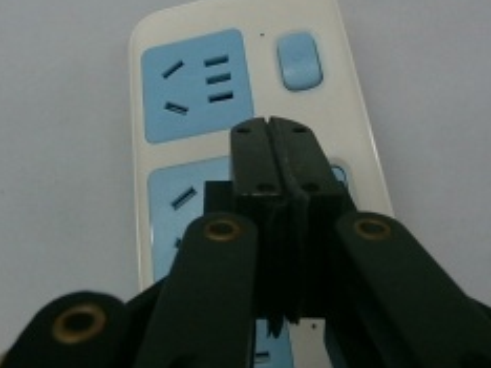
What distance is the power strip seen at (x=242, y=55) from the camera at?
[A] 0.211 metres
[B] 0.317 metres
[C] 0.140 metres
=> C
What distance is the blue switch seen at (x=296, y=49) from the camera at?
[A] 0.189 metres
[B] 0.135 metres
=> B
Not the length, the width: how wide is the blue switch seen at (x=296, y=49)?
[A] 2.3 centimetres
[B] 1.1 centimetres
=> B
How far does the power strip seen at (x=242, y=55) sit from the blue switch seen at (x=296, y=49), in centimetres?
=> 1.7 centimetres
